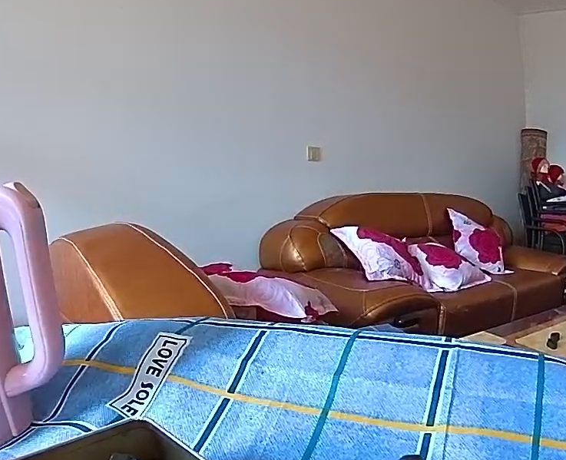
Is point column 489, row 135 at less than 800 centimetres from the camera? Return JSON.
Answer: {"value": true}
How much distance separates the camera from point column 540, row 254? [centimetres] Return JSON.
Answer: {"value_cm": 303.9}
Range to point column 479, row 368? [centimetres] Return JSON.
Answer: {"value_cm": 31.9}
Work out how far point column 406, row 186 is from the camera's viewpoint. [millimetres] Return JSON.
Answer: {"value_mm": 3209}
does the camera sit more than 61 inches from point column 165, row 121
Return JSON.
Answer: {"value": true}
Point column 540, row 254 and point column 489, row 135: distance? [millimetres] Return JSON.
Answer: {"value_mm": 1187}
